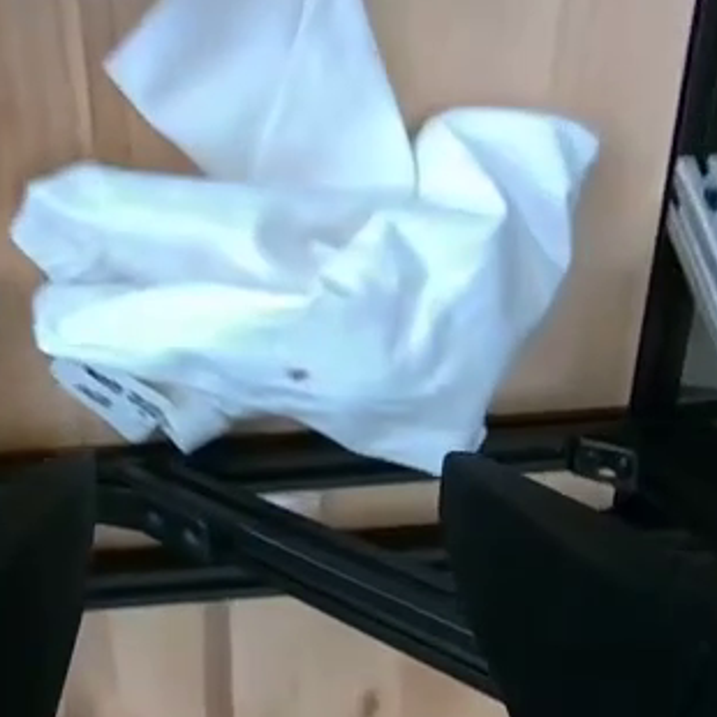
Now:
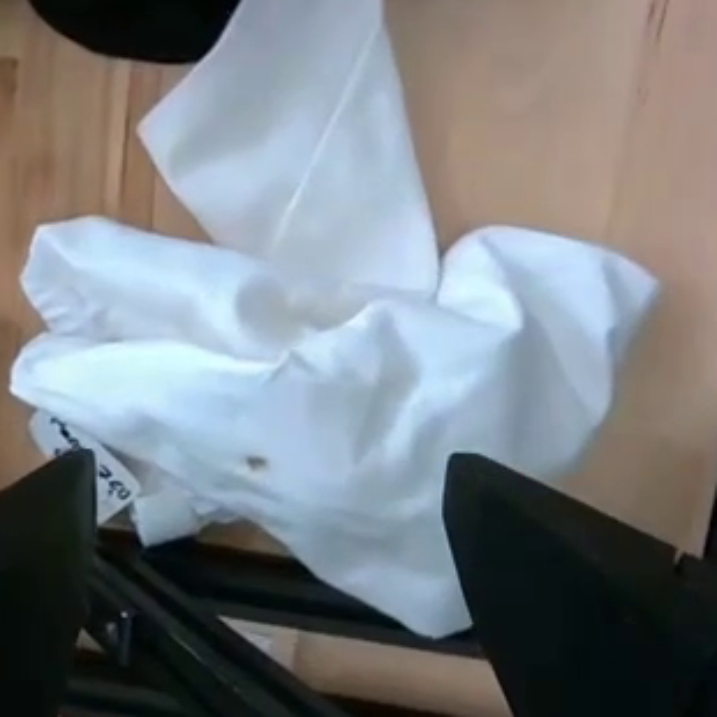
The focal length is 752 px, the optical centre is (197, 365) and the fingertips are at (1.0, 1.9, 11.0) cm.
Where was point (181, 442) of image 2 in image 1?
[220, 369]
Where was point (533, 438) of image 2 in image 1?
[519, 308]
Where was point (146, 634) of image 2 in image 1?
[224, 535]
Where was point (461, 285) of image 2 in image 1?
[441, 177]
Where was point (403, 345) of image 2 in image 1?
[410, 250]
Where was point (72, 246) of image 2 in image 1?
[71, 201]
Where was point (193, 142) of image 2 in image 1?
[167, 75]
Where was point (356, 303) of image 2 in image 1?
[356, 214]
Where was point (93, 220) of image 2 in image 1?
[83, 169]
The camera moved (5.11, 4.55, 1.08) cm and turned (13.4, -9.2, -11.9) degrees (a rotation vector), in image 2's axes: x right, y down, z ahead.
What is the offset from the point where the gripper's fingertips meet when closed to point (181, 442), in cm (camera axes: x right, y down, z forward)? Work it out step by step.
In image 1: (220, 369)
Lens distortion: small
Corrected for the turn = (220, 369) rotated by (-13.4, 9.2, 11.9) degrees = (324, 567)
Disparity in x = 324 - 181 = 143 px
Pixels from centre = 324 - 197 = 127 px
Depth = (focal length * move right - pixels from centre * move ahead) / disparity = (752 * 5.11 - 127 * 1.08) / 143 = (3842.72 - 137.16) / 143 = 3705.56 / 143 = 25.9 cm
Right of the camera = (x - centre x) * depth / focal length = (181 - 197) * 25.9 / 752 = -0.6 cm
Down from the camera = (y - centre y) * depth / focal length = (442 - 365) * 25.9 / 752 = 2.7 cm
From the fingertips = (right, down, depth) - fingertips = (-0.6, 2.7, 25.9) - (1.0, 1.9, 11.0) = (-1.6, 0.8, 14.9) cm
Between the fingers? no
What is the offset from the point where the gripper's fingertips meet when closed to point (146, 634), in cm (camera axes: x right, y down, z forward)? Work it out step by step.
In image 1: (224, 535)
Lens distortion: small
Corrected for the turn = (224, 535) rotated by (-13.4, 9.2, 11.9) degrees = (295, 753)
Disparity in x = 295 - 146 = 149 px
Pixels from centre = 295 - 197 = 98 px
Depth = (focal length * move right - pixels from centre * move ahead) / disparity = (752 * 5.11 - 98 * 1.08) / 149 = (3842.72 - 105.84) / 149 = 3736.88 / 149 = 25.1 cm
Right of the camera = (x - centre x) * depth / focal length = (146 - 197) * 25.1 / 752 = -1.7 cm
Down from the camera = (y - centre y) * depth / focal length = (634 - 365) * 25.1 / 752 = 9.0 cm
From the fingertips = (right, down, depth) - fingertips = (-1.7, 9.0, 25.1) - (1.0, 1.9, 11.0) = (-2.7, 7.1, 14.1) cm
Between the fingers? no
